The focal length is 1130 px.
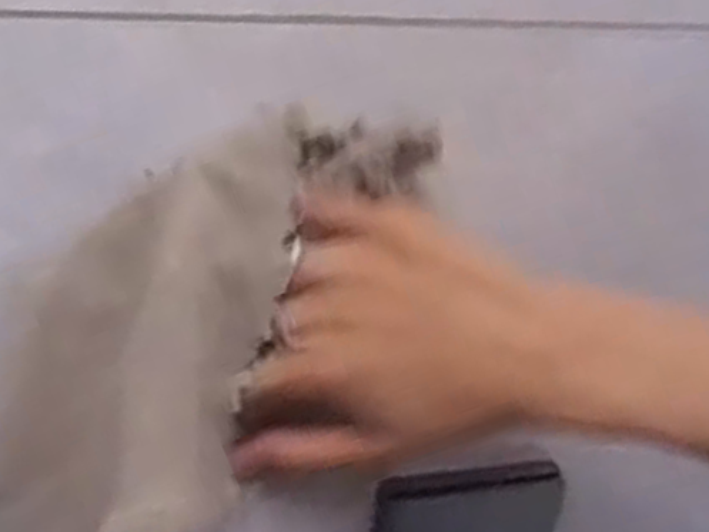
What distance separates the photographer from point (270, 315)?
39.0 centimetres

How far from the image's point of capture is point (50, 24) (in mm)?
348

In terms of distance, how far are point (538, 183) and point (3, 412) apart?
20.6 cm

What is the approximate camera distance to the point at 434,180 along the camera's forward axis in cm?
40.5

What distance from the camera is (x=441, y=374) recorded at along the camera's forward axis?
39.0cm

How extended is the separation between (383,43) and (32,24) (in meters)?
0.11

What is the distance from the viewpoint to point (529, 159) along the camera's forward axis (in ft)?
1.36

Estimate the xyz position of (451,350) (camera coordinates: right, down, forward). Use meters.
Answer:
(0.034, 0.029, 0.390)

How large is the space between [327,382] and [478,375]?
0.05 metres

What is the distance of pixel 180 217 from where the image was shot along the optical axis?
0.36 metres

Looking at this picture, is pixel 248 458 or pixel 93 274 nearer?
pixel 93 274

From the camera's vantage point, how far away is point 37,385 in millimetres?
377

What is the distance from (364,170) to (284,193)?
0.095 ft

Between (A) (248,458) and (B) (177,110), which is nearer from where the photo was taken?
(B) (177,110)

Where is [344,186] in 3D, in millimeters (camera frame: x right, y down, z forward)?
(-3, -27, 387)

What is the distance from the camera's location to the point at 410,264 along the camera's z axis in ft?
1.29

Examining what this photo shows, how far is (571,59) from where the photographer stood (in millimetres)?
409

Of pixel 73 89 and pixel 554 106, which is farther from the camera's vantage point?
pixel 554 106

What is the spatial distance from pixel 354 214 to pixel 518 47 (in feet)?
0.28

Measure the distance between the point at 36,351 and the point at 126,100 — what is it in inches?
3.48

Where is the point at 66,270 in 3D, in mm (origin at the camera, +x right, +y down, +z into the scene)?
(-95, 1, 374)
